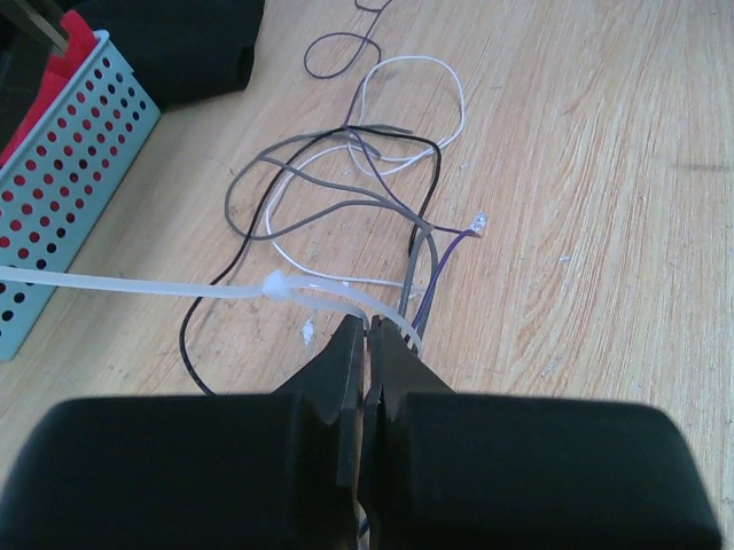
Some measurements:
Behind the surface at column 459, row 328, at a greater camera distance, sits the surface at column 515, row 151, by 0.047 metres.
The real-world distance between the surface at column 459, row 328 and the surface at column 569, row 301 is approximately 0.055 metres.
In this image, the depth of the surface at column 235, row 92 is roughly 0.429 metres.
